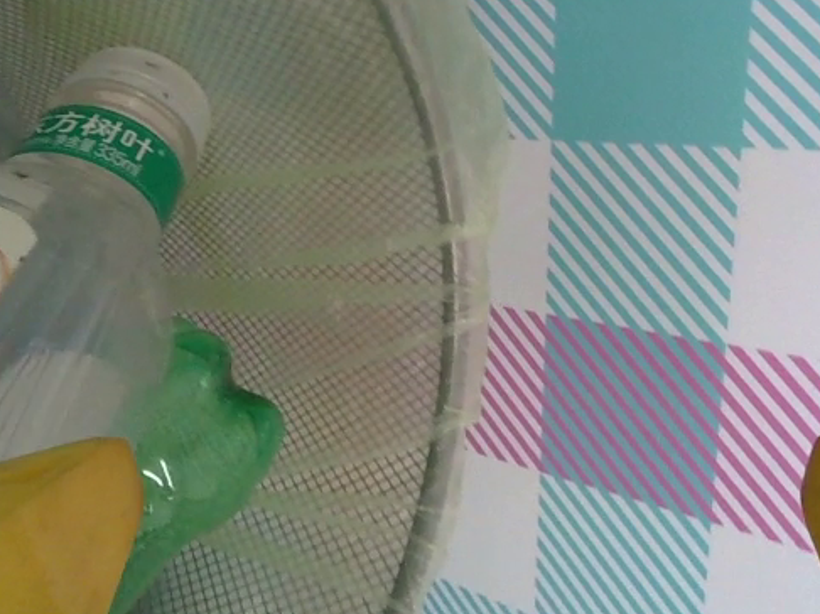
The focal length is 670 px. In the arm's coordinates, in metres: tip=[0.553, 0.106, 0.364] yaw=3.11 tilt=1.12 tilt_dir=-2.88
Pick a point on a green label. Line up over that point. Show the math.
Green label: pixel (105, 137)
Where the gripper would land: (55, 357)
Offset right in the image ~ 0.032 m
Offset up in the image ~ 0.043 m
Image right, in the arm's axes = (cos(yaw), sin(yaw)) = (cos(3.11), sin(3.11)) = (-1.000, 0.032)
Image up, in the arm's axes = (-sin(yaw), cos(yaw)) = (-0.032, -1.000)
Move = offset right * image right + offset up * image up = 0.032 * (-1.000, 0.032) + 0.043 * (-0.032, -1.000) = (-0.033, -0.042) m
Goal = tip + move = (0.553, 0.106) + (-0.033, -0.042) = (0.520, 0.064) m
Length of the move = sqrt((-0.033)**2 + (-0.042)**2) = 0.053 m
Already lined up (within 0.02 m)? 0.053 >= 0.02, so no
